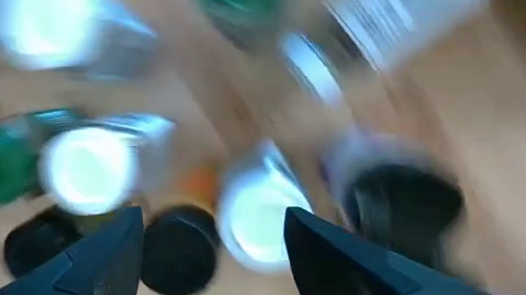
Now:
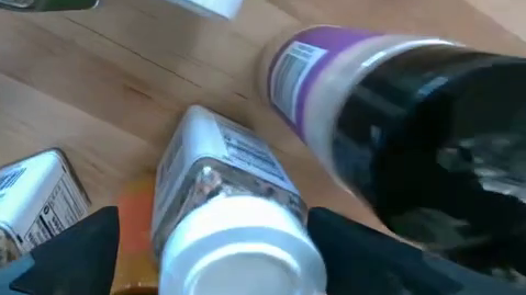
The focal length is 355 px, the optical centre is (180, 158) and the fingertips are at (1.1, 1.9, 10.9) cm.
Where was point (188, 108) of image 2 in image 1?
[264, 139]
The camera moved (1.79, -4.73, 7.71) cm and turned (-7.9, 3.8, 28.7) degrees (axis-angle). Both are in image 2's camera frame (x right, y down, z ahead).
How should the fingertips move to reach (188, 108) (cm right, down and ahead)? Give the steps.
Match in image 1: (264, 139)
Lens distortion: small
With the camera's turn undone = (264, 139) rotated by (7.9, -3.8, -28.7) degrees = (210, 59)
Parallax in y = 59 − 108 = -49 px
Pixels from centre = 59 − 158 = -99 px
Depth = (focal length × move down − pixels from centre × move ahead) ÷ parallax = (355 × (-4.73) − (-99) × 7.71) ÷ (-49) = (-1679.15 − (-763.29)) ÷ (-49) = -915.86 ÷ (-49) = 18.7 cm
Right of the camera = (x − centre x) × depth ÷ focal length = (188 − 180) × 18.7 ÷ 355 = 0.4 cm
Down from the camera = (y − centre y) × depth ÷ focal length = (108 − 158) × 18.7 ÷ 355 = -2.6 cm
Offset = (right, down, depth) − fingertips = (0.4, -2.6, 18.7) − (1.1, 1.9, 10.9) = (-0.7, -4.5, 7.8) cm
Is that point where the fingertips would close? no
